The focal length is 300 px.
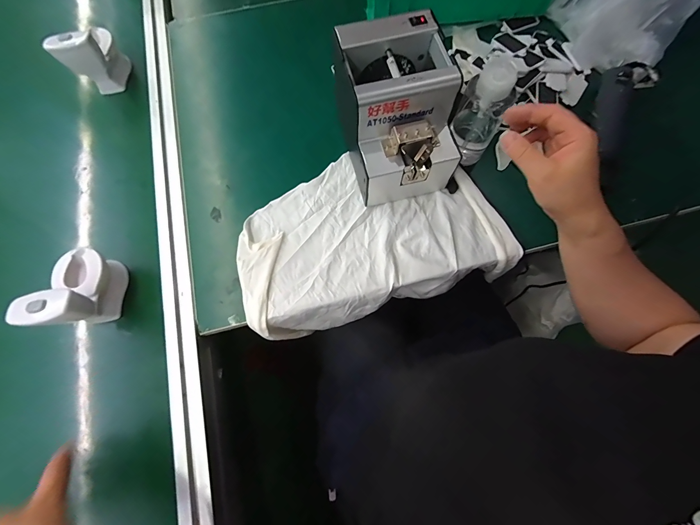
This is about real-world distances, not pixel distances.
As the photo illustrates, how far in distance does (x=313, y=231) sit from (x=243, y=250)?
10.2cm

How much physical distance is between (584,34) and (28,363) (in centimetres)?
180.3

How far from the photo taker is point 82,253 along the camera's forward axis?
38.9 centimetres

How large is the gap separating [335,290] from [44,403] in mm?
1430

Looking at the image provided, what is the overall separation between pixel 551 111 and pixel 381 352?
16.02 inches

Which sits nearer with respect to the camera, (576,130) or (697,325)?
(576,130)

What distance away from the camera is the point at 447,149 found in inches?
15.26

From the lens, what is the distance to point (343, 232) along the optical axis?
17.39 inches

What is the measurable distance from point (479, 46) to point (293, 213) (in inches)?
17.59

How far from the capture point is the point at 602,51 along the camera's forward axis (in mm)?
499

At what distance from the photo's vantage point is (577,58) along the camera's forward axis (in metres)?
0.500

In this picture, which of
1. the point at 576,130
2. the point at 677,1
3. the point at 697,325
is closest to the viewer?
the point at 576,130

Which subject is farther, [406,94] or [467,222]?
[467,222]

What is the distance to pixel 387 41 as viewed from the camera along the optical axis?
0.366m

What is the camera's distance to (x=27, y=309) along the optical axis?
12.78 inches

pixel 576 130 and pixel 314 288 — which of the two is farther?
pixel 314 288

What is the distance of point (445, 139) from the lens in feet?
1.275

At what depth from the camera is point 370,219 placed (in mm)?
445

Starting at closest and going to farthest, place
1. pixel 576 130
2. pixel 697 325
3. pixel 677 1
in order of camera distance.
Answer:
pixel 576 130 < pixel 697 325 < pixel 677 1

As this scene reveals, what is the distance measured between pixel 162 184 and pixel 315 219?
0.250 m

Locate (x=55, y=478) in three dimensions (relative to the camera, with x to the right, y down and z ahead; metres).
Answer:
(-0.330, 0.242, 0.337)

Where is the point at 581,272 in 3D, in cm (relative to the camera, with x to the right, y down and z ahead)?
(27.3, 1.2, 35.5)

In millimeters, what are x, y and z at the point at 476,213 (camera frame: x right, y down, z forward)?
(184, -71, 438)
